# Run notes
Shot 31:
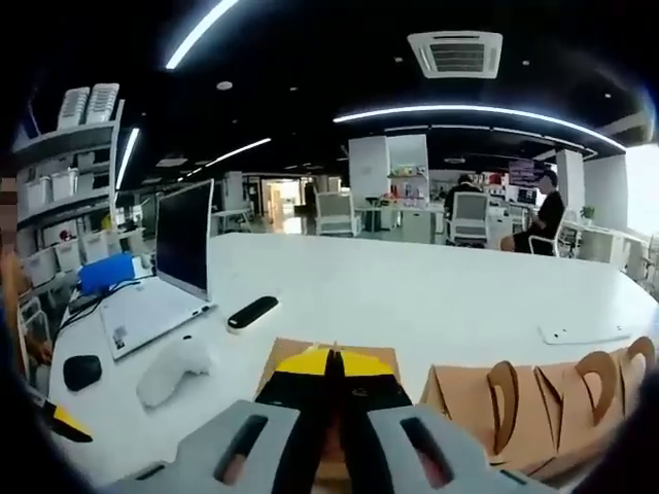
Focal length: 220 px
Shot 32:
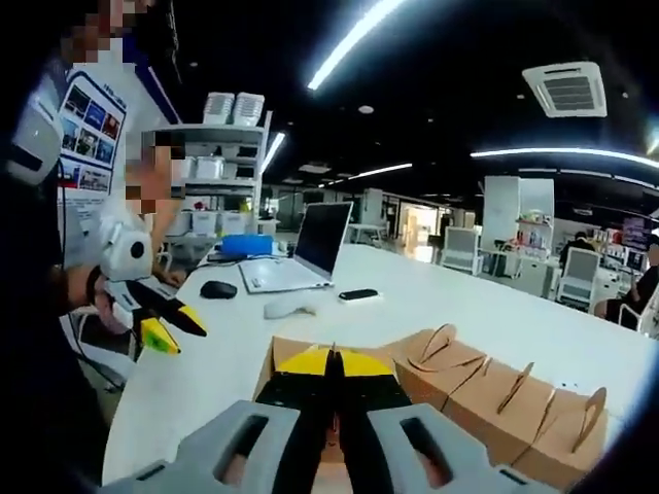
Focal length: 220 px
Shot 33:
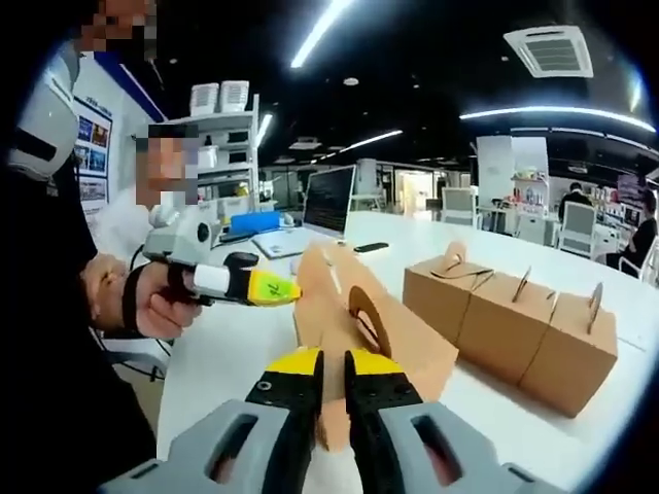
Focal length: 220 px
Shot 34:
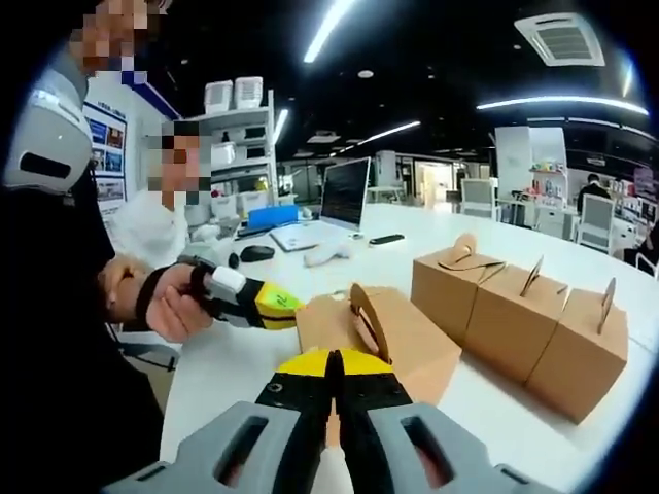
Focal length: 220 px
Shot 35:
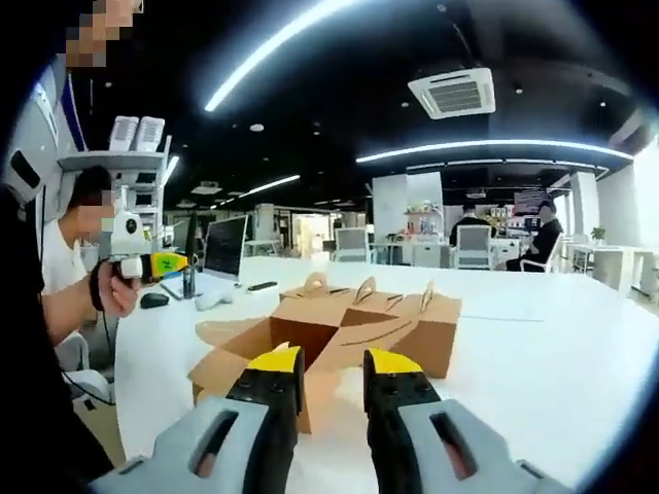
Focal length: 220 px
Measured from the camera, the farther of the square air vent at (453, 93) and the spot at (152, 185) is the spot at (152, 185).
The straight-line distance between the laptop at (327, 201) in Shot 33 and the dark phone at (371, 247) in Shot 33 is 0.27 metres.
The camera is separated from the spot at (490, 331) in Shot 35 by 0.30 metres.
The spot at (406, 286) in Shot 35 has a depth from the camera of 0.70 metres.
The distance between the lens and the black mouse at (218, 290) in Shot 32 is 0.48 metres.
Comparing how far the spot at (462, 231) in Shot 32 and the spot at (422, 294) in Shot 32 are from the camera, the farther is the spot at (462, 231) in Shot 32.
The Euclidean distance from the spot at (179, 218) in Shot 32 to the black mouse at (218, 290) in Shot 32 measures 1.76 metres.
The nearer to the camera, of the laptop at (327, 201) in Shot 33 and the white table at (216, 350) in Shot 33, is the white table.
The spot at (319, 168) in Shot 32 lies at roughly 5.38 metres from the camera.
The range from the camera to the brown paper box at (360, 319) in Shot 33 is 0.15 metres.
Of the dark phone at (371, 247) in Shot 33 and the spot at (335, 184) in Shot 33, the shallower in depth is the dark phone at (371, 247) in Shot 33.
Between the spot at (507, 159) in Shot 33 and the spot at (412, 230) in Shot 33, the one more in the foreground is the spot at (412, 230) in Shot 33.
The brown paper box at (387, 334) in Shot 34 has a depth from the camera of 0.13 metres.
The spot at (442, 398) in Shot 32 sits 0.14 metres from the camera.
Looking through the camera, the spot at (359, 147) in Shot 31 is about 4.88 metres away.
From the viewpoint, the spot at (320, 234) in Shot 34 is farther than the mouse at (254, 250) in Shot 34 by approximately 0.17 metres.
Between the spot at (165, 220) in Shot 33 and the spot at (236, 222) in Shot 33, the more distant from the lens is the spot at (236, 222) in Shot 33.
